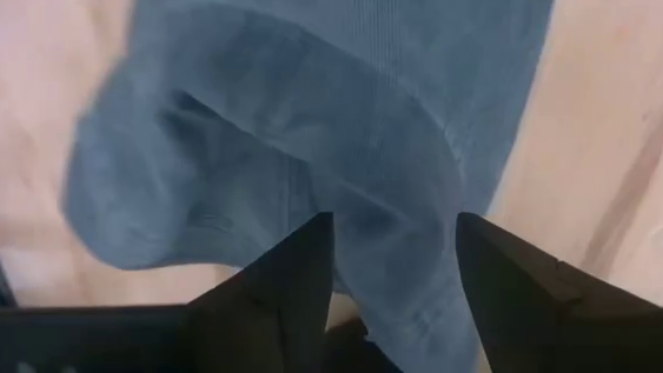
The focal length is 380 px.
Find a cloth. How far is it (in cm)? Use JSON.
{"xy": [390, 214], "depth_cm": 14.8}
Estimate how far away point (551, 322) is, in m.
0.063
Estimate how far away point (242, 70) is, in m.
0.136
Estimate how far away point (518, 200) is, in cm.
15.6
